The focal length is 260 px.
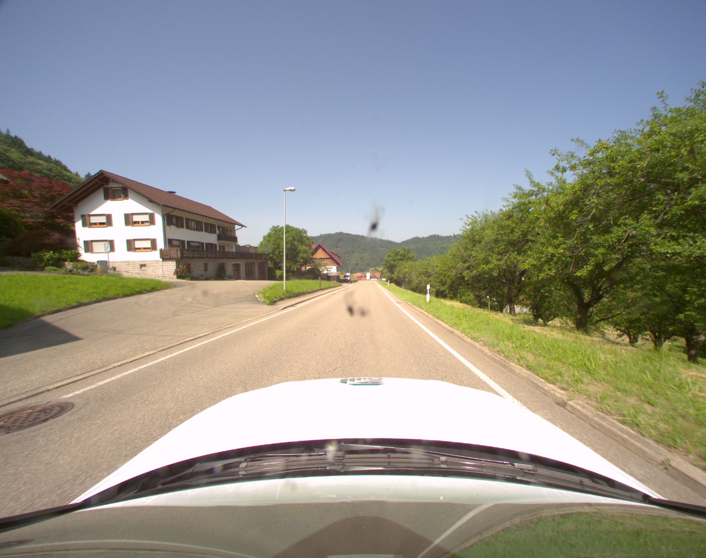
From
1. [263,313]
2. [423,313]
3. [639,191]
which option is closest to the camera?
[639,191]

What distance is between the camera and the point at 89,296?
1278cm

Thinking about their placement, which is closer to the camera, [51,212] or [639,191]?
[639,191]

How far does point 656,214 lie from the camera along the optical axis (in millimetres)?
5071

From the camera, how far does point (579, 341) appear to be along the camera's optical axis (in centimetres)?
508

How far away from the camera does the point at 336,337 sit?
272 inches

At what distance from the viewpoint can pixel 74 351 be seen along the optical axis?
5.77 meters

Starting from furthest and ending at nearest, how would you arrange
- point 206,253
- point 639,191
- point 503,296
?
point 206,253 → point 503,296 → point 639,191

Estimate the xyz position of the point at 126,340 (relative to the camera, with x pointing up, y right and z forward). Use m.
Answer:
(-1.61, -5.99, 6.84)

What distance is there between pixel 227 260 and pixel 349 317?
111 feet

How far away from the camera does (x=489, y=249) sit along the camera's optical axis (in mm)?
12038

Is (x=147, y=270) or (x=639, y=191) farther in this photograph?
(x=147, y=270)

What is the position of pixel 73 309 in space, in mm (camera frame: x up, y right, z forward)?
(-1344, -12039, 11177)

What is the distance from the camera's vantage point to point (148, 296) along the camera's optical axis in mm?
15594

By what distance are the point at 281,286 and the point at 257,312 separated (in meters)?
9.94

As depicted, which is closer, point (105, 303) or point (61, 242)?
point (105, 303)

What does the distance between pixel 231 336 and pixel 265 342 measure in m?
1.41

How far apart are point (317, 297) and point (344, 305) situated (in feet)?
24.4

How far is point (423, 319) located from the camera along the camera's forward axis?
969cm

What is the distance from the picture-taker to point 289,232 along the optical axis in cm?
5450

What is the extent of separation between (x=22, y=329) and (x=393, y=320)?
11.2 m

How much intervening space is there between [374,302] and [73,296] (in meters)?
14.9

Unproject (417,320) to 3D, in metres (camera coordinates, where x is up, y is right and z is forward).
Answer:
(-1.52, 2.10, 9.39)
